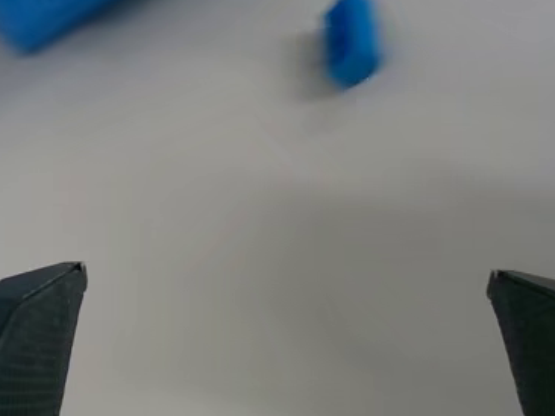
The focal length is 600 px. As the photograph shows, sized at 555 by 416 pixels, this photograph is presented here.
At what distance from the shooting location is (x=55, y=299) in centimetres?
8.4

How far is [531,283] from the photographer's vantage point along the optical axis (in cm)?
9.1

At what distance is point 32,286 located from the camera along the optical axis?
79 mm

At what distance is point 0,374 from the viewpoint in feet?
0.21

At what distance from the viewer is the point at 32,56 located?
0.737 feet

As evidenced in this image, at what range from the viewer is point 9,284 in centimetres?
7.9

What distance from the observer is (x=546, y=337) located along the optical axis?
85 mm

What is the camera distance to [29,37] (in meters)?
0.20

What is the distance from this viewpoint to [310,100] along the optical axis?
7.99 inches
